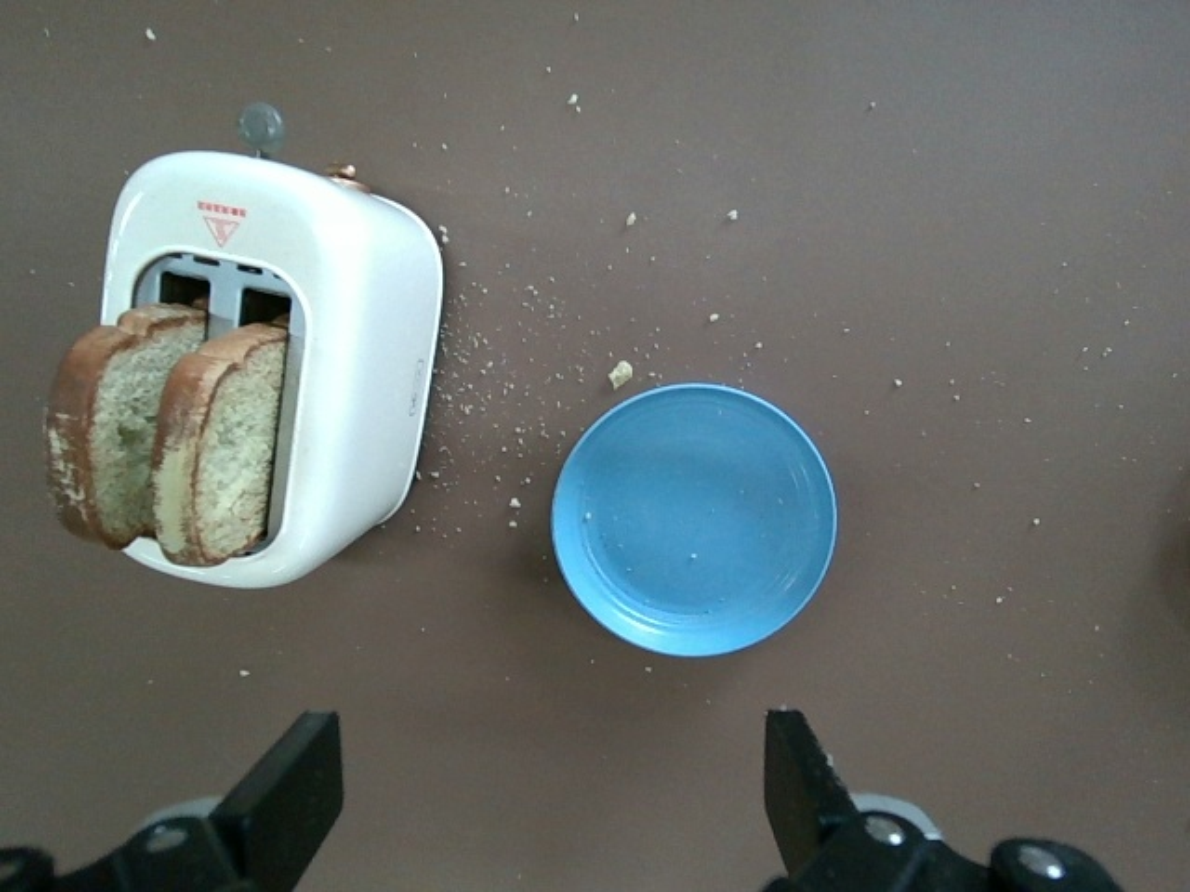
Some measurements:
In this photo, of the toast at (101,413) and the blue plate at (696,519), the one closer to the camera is the toast.
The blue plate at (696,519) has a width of 0.197 m.
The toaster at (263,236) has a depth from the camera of 0.342 m.
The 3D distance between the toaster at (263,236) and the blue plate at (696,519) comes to 0.328 m.
